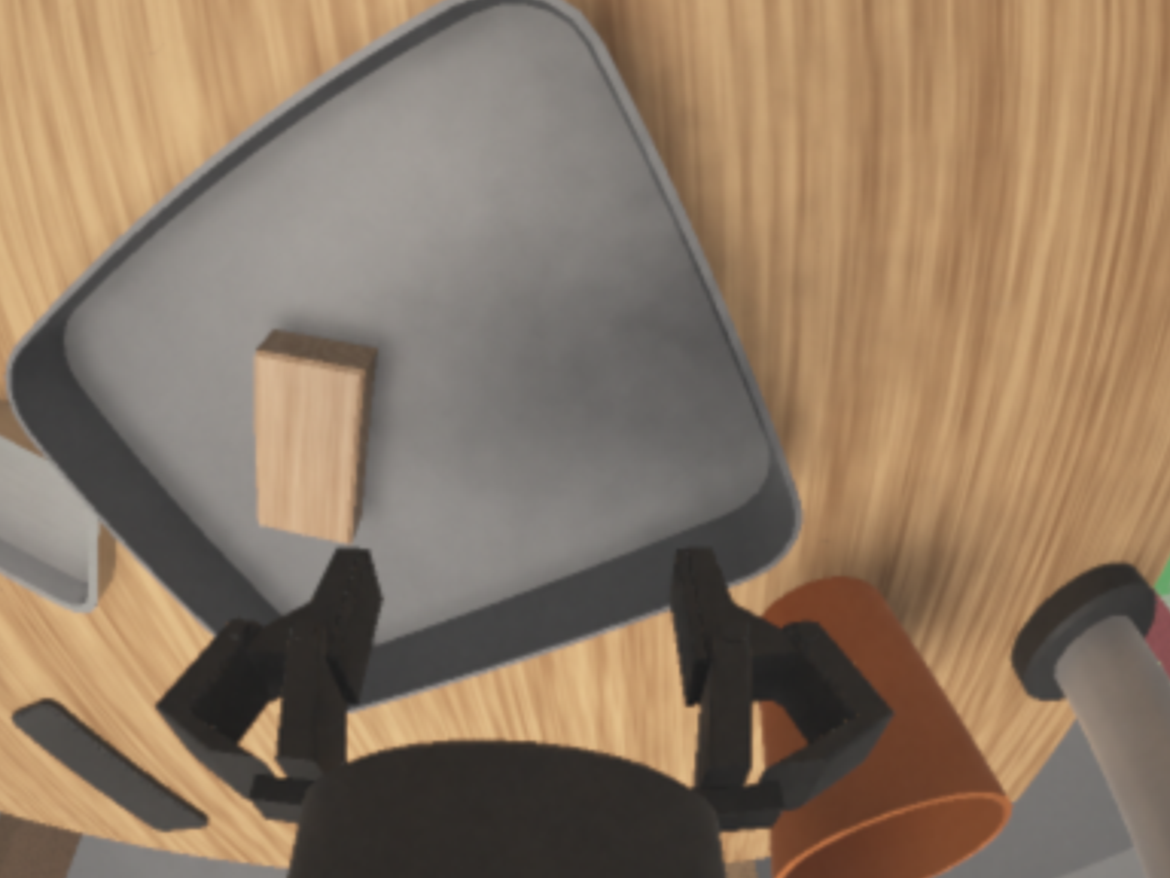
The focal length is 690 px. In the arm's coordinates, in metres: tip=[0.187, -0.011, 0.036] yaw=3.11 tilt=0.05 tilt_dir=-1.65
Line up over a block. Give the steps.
Block: at (312, 434)
Going straight down, the gripper lands at: (534, 407)
Error right in the picture ≈ -0.068 m
Error up in the picture ≈ 0.002 m
Picture right, in the arm's axes = (cos(yaw), sin(yaw)) = (cos(3.11), sin(3.11)) = (-1.000, 0.032)
Picture up, in the arm's axes = (-sin(yaw), cos(yaw)) = (-0.032, -1.000)
Move = error right × picture right + error up × picture up = -0.068 × (-1.000, 0.032) + 0.002 × (-0.032, -1.000) = (0.068, -0.004) m
Target = tip + move = (0.187, -0.011) + (0.068, -0.004) = (0.255, -0.015) m
Length of the move = √(0.068² + (-0.004)²) = 0.068 m
Already lined up (within 0.02 m)? 0.068 ≥ 0.02, so no
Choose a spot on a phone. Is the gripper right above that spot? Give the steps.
Phone: at (105, 766)
Going straight down, the gripper lands at: (534, 407)
Error right in the picture ≈ -0.301 m
Error up in the picture ≈ -0.259 m
Picture right, in the arm's axes = (cos(yaw), sin(yaw)) = (cos(3.11), sin(3.11)) = (-1.000, 0.032)
Picture up, in the arm's axes = (-sin(yaw), cos(yaw)) = (-0.032, -1.000)
Move = error right × picture right + error up × picture up = -0.301 × (-1.000, 0.032) + (-0.259) × (-0.032, -1.000) = (0.309, 0.249) m
Target = tip + move = (0.187, -0.011) + (0.309, 0.249) = (0.496, 0.238) m
Length of the move = √(0.309² + 0.249²) = 0.397 m
Lined up (within 0.02 m)? 0.397 ≥ 0.02, so no
